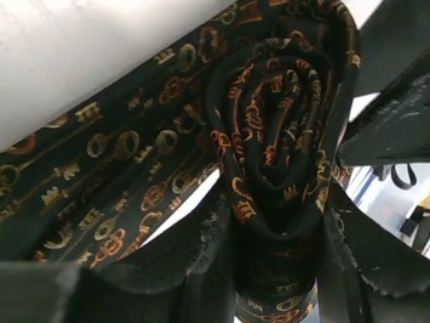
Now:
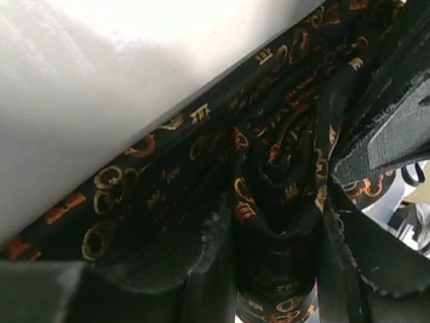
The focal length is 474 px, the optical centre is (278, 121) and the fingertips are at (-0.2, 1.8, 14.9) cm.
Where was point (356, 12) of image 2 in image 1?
[277, 7]
